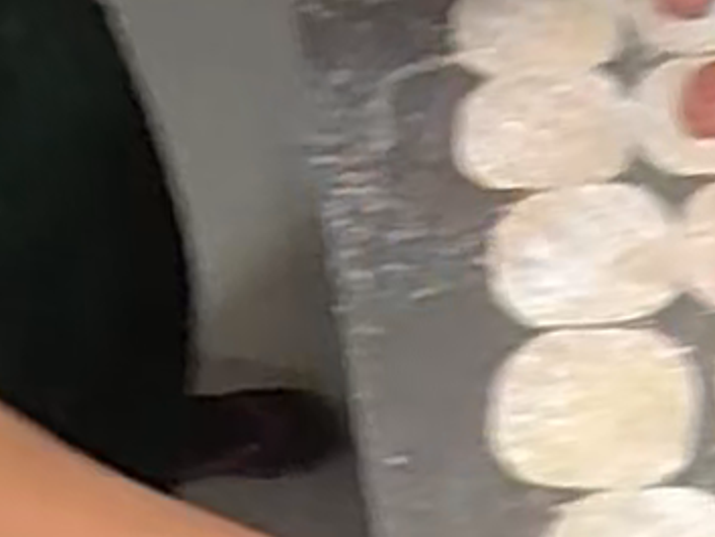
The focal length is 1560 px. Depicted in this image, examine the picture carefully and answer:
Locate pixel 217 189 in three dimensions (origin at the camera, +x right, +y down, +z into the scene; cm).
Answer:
(-14.8, -8.5, 171.6)

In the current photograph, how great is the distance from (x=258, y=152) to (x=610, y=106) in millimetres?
1005

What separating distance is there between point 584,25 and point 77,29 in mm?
282

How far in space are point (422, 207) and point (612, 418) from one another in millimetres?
145

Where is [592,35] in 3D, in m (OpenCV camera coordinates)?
(0.116, -0.116, 0.765)

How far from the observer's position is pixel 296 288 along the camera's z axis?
1703 mm

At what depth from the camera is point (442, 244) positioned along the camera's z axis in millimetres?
700

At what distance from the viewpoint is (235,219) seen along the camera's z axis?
1720 millimetres

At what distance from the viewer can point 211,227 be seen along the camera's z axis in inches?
67.87

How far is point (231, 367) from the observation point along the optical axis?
174.4 centimetres

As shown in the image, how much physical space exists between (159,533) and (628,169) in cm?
31.4

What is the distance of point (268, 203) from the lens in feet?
5.61

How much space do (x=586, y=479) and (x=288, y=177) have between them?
1121 mm

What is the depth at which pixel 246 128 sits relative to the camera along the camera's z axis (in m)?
1.72

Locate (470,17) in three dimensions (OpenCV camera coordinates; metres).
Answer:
(0.057, -0.126, 0.784)

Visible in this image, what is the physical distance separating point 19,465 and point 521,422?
0.729ft

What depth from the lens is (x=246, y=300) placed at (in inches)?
67.73

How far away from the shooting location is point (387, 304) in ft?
2.23
